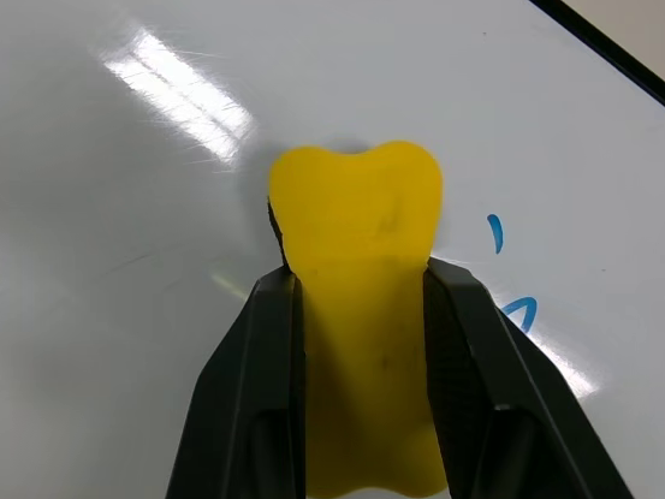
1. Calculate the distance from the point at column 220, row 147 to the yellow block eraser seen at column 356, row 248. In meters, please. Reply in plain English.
A straight line from the point at column 220, row 147 to the yellow block eraser seen at column 356, row 248 would be 0.041 m long.
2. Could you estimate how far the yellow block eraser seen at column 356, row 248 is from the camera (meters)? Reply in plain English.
The yellow block eraser seen at column 356, row 248 is at a depth of 0.090 m.
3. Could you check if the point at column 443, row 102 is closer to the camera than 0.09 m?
No.
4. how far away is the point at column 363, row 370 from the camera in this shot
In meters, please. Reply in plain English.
The point at column 363, row 370 lies at roughly 0.089 m from the camera.
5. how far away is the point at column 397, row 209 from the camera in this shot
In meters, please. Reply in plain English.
Measured from the camera, the point at column 397, row 209 is 0.093 m away.
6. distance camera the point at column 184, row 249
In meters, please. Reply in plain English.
The distance from the camera to the point at column 184, row 249 is 0.104 m.
